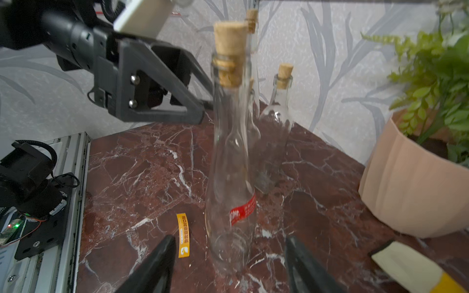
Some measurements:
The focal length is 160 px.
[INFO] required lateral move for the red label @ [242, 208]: Right.
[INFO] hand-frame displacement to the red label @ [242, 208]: Right by 1.4 cm, then down by 5.1 cm, then forward by 7.5 cm.
